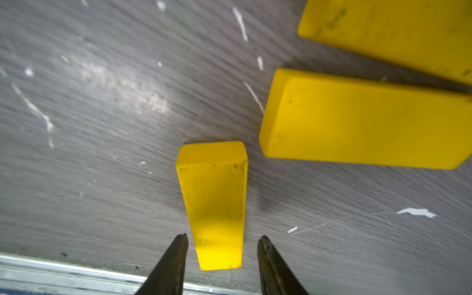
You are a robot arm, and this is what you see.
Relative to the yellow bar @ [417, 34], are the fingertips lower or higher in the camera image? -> lower
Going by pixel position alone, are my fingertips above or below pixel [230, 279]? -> above
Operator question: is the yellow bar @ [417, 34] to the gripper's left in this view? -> nope
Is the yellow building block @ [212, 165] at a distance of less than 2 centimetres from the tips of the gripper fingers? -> nope
